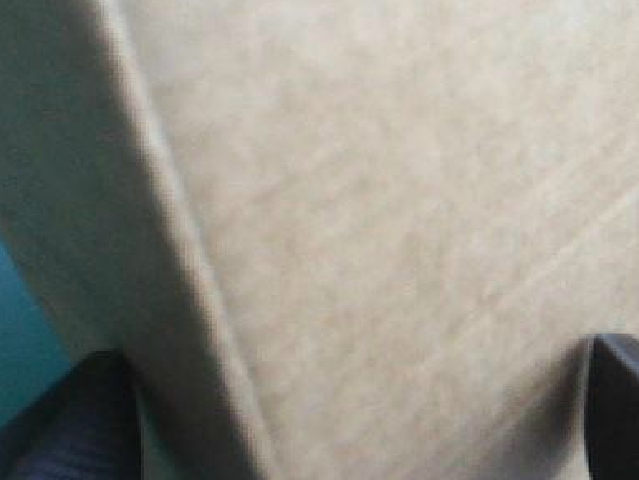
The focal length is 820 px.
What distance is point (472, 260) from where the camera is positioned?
0.096 meters

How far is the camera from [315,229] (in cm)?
7.9

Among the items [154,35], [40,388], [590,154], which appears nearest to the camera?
[154,35]

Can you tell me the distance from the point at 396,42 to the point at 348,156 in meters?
0.012

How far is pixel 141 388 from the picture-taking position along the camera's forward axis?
0.118 metres

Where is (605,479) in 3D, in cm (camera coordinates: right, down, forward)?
(3.9, 3.3, 11.3)

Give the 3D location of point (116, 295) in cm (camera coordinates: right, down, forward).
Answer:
(-2.5, 0.7, 10.3)

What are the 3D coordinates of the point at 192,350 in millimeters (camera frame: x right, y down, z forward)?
(-13, 11, 85)

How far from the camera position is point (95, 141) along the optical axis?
0.246 feet

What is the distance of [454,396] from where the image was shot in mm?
104

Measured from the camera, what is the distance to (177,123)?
2.60 inches

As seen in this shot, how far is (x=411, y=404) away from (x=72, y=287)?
0.059 m

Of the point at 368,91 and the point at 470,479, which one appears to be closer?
the point at 368,91

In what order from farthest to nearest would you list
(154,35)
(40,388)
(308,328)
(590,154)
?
(40,388) > (590,154) > (308,328) > (154,35)

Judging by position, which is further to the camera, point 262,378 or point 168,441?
point 168,441

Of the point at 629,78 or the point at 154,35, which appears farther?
the point at 629,78

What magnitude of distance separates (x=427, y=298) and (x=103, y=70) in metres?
0.046

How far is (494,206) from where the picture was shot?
0.313 ft

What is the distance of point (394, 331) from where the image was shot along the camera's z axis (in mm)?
92

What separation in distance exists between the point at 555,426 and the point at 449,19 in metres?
0.071

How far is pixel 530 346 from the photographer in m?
0.112
